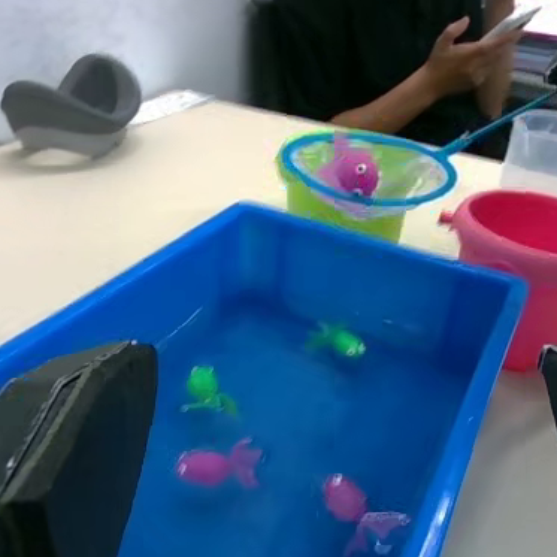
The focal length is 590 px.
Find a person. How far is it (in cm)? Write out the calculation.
Pixel: (411, 47)
Opposite edges: (250, 58), (511, 58)
Size in pixels = 511 - 250 = 261 px
Actual size ≈ 44.5 cm
Distance = focal length × actual size / size in pixels = 590 × 44.5 / 261 = 100.6 cm
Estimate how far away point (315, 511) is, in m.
0.241
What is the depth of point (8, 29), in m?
0.602
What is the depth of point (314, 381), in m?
0.322
